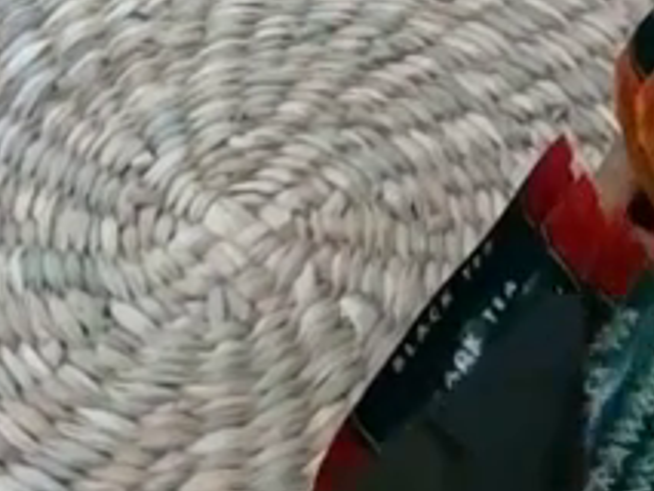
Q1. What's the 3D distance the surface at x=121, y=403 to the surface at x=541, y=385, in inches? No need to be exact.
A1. 6

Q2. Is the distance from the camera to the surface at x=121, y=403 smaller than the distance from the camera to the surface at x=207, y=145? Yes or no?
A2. Yes

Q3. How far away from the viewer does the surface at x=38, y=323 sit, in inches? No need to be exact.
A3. 9

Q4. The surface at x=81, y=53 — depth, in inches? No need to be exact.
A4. 10

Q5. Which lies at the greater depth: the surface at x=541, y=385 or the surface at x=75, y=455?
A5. surface at x=75, y=455

